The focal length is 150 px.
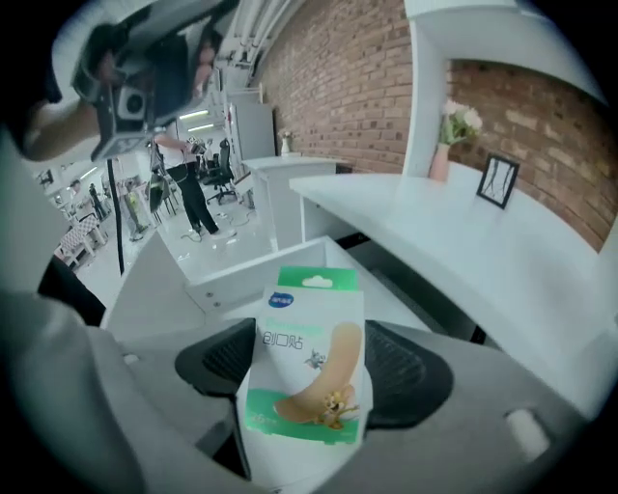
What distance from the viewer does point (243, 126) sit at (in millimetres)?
1570

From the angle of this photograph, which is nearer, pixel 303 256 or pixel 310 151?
pixel 303 256

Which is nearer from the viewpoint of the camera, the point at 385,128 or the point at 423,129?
the point at 423,129

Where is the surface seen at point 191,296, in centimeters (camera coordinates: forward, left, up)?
(23.7, 23.7, -10.2)

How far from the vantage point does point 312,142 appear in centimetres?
129.0

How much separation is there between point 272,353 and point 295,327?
0.023 metres

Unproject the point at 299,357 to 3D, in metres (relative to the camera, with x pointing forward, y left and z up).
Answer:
(0.075, 0.006, -0.067)

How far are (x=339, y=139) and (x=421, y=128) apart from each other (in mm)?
822

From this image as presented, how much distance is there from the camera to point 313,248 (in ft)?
0.979

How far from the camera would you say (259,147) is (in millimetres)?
1840

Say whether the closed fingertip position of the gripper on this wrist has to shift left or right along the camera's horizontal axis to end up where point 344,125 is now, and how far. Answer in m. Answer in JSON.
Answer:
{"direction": "right", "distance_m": 0.256}

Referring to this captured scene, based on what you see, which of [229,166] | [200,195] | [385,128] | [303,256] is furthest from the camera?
[229,166]

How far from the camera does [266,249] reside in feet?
4.278

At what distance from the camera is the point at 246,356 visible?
7.2cm

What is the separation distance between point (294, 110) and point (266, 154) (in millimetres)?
809

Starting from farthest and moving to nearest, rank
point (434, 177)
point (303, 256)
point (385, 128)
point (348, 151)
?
point (348, 151) > point (385, 128) > point (434, 177) > point (303, 256)

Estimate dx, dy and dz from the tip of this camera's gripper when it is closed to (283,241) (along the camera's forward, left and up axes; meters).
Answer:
(0.915, 0.183, 0.083)

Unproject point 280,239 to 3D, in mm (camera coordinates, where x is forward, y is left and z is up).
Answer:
(1002, 207, 43)

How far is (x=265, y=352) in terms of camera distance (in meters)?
0.077

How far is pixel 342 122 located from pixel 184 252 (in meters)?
1.848

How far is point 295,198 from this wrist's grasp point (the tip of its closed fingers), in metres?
0.868

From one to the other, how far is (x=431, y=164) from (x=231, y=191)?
9.935ft

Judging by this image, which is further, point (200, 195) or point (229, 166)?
point (229, 166)

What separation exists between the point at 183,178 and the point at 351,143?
149.5 cm

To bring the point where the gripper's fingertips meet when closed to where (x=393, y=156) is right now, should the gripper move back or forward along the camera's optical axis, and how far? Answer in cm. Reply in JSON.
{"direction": "forward", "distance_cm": 57.3}

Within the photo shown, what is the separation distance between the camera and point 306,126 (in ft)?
4.175

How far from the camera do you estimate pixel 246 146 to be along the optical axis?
1.733m
